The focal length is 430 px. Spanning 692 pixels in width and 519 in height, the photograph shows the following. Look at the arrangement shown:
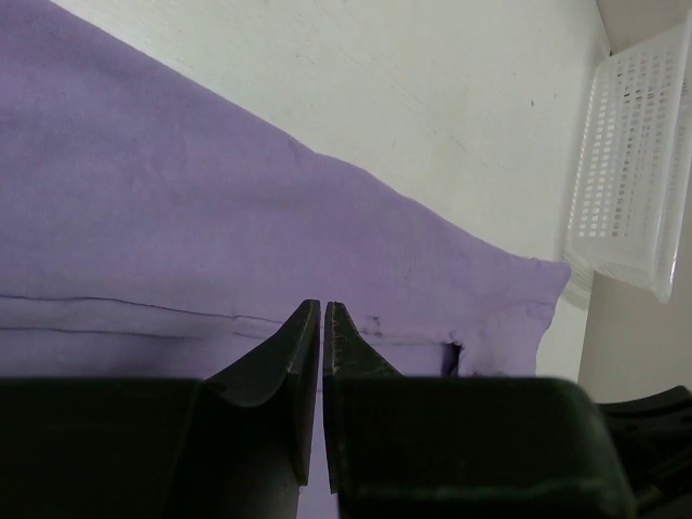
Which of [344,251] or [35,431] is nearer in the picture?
[35,431]

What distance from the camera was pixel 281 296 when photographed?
8.61 inches

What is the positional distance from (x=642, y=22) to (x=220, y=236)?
2.329 feet

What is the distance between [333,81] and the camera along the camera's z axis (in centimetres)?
23.2

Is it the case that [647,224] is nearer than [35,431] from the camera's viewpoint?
No

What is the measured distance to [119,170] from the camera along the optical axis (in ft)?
0.513

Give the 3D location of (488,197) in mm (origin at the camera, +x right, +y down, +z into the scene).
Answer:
(137, -60, 385)

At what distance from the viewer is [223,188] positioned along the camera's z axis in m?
0.189

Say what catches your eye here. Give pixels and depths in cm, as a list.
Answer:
- lavender t-shirt (163, 207): 17.0 cm

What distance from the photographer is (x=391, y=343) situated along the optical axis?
294 mm

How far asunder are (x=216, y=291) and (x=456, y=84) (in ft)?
0.822

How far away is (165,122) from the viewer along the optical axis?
6.59 inches

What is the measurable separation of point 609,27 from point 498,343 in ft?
1.695

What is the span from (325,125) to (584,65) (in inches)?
19.82

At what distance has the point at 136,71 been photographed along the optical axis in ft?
0.518

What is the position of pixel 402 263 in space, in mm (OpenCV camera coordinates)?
(45, 0, 294)

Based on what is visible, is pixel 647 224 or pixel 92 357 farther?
pixel 647 224

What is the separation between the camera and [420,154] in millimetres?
300
